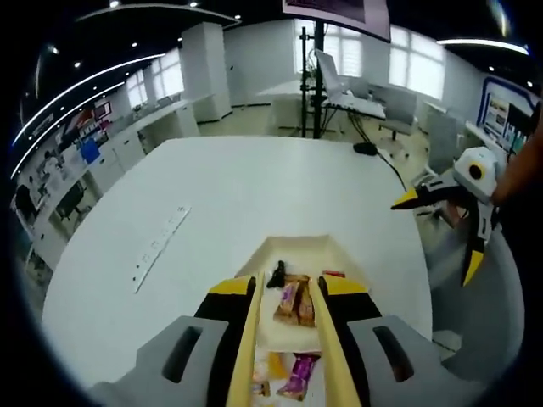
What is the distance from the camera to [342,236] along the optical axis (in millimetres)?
350

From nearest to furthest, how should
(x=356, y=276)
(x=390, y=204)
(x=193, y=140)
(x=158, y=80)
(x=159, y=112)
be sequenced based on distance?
(x=356, y=276) < (x=390, y=204) < (x=193, y=140) < (x=159, y=112) < (x=158, y=80)

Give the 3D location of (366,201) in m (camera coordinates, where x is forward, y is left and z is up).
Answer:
(0.422, -0.206, -0.001)

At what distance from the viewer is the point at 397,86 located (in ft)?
9.79

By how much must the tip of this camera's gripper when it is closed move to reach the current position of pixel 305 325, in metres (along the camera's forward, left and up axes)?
(0.093, -0.032, -0.133)

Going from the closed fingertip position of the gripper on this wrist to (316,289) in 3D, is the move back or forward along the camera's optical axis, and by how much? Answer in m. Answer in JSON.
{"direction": "back", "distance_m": 0.033}

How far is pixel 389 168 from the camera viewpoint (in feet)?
1.76

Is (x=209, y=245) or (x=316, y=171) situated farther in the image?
(x=316, y=171)

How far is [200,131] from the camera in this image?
10.847ft

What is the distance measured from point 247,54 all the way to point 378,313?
498.7cm

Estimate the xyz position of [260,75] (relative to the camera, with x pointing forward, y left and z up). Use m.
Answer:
(3.628, 0.614, 3.089)

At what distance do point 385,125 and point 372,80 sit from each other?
2.23m

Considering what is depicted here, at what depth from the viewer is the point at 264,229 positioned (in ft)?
1.23

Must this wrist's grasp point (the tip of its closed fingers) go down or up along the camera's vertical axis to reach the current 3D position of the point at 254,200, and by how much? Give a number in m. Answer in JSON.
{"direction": "up", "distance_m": 0.051}

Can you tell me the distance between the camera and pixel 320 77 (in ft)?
2.17

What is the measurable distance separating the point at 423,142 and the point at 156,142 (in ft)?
16.48

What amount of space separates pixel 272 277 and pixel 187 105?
3.14 metres

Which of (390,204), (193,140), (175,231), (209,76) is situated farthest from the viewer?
(209,76)

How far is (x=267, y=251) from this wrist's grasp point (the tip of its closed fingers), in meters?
0.20

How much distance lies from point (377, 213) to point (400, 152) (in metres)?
2.44

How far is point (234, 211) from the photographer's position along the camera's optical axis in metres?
0.42

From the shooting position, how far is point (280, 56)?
3.23m

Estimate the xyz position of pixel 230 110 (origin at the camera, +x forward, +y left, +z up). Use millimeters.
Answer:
(4020, 1391, 2300)

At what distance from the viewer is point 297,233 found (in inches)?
14.23

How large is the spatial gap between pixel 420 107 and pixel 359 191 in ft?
15.10

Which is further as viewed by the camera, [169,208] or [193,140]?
[193,140]

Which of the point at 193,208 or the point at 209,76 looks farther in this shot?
the point at 209,76
